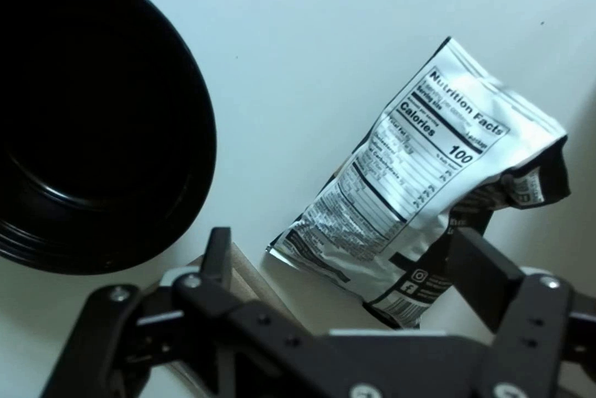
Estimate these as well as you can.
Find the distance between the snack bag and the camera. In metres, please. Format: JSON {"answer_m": 0.22}
